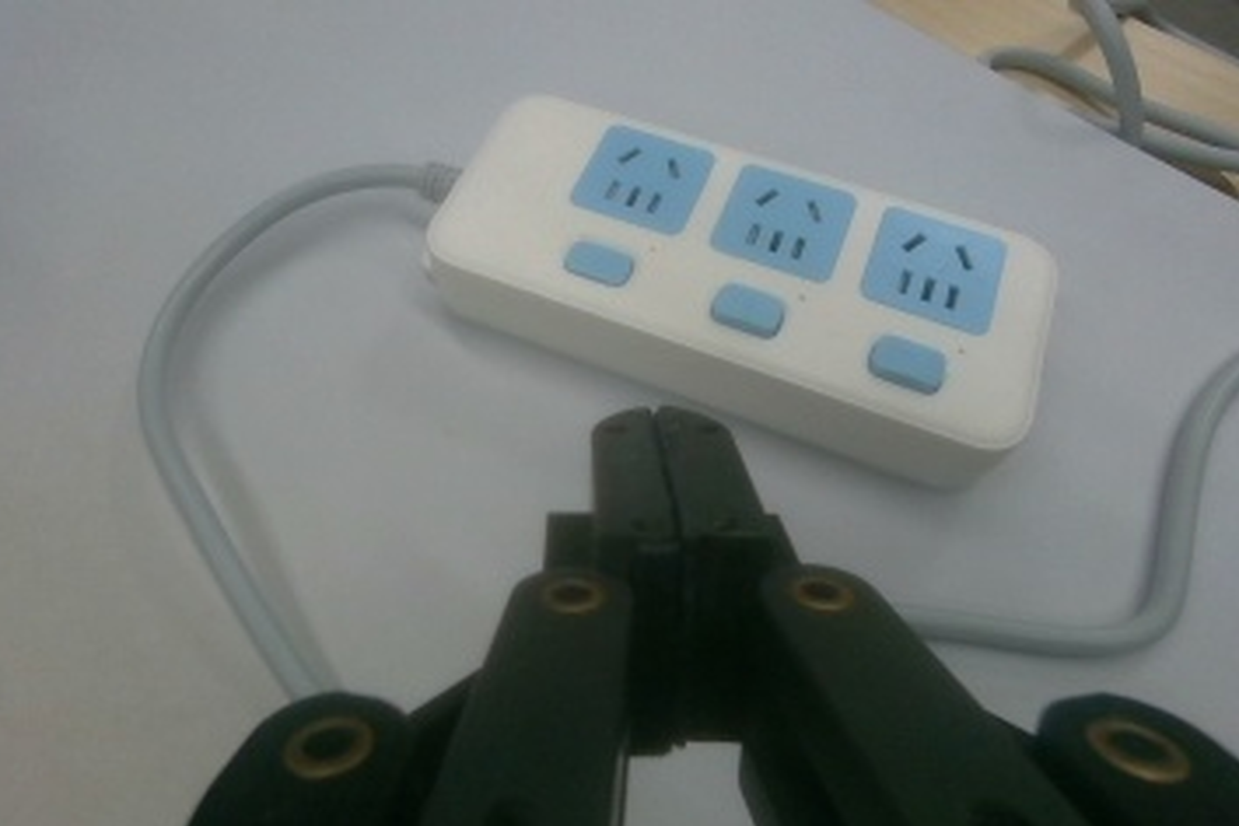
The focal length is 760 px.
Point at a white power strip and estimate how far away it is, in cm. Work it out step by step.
Pixel: (803, 299)
Edge pixels: (458, 188), (1039, 382)
Apparent size = √((1039 − 458)² + (382 − 188)²) = 613 px
Actual size ≈ 16.4 cm
Depth = focal length × actual size ÷ apparent size = 760 × 16.4 ÷ 613 = 20.3 cm
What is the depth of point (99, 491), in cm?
21.1
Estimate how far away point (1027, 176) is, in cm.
25.9
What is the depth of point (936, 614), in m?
0.190
